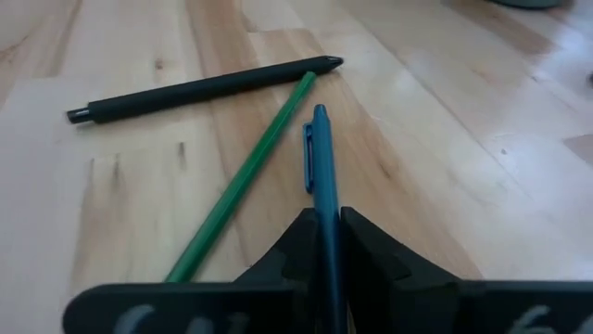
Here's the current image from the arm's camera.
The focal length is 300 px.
Moving your eyes downward from the top of the picture, which do you hit first: the blue pen near (320, 171) or the green pencil near (190, 260)? Return JSON.
Answer: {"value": "the blue pen"}
A curtain is lowered over the photo from its top edge. Which of the green pencil near (190, 260) or the black pen near (112, 109) gets covered first? Return JSON.
Answer: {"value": "the black pen"}
If the photo were rotated 90 degrees clockwise, which would be further left: the blue pen near (320, 171) or the black pen near (112, 109)? Return JSON.
Answer: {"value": "the blue pen"}
Someone behind the camera has a finger on the black pen near (112, 109). Should I tell them to slide it left or right to reach the blue pen near (320, 171)? Return JSON.
Answer: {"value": "right"}
If I poke the right side of the blue pen near (320, 171), as seen in the image, does it move closer to the black pen near (112, 109)? Return JSON.
Answer: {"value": "yes"}
